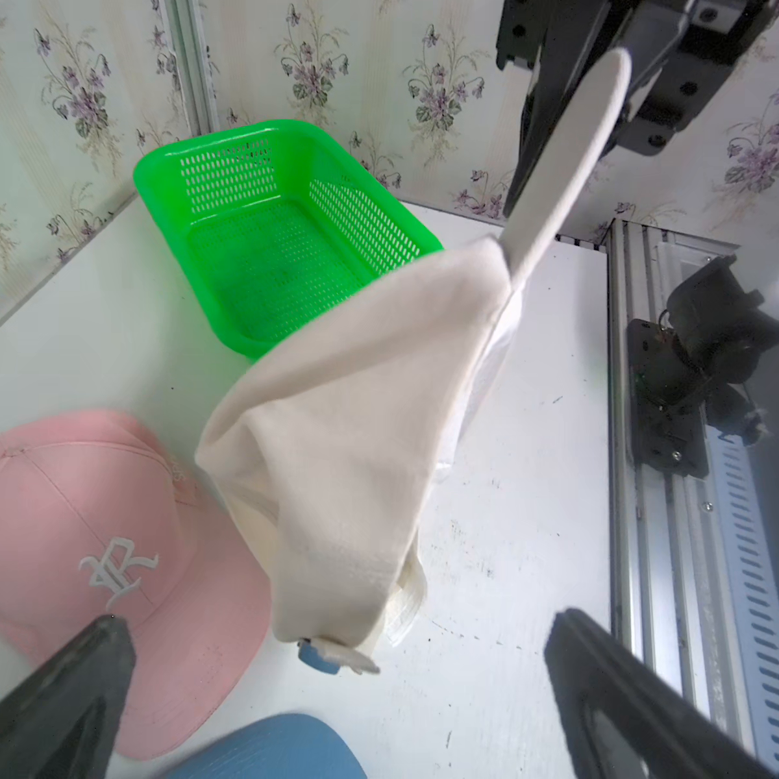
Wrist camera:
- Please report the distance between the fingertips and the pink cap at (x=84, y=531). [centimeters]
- 27.2 centimeters from the fingertips.
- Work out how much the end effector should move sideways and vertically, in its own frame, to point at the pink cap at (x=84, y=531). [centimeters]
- Move 17.6 centimeters to the left and 13.0 centimeters down.
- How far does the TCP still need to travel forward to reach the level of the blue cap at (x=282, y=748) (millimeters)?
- 100 millimeters ahead.
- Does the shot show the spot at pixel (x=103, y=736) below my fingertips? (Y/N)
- Y.
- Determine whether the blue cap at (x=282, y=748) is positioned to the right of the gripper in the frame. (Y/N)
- N
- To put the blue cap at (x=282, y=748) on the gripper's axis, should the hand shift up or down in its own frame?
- For pointing at the blue cap at (x=282, y=748), the required vertical shift in the gripper's own frame is down.
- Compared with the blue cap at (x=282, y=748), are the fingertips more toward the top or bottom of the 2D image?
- The fingertips are nearer the top of the 2D image than the blue cap at (x=282, y=748).
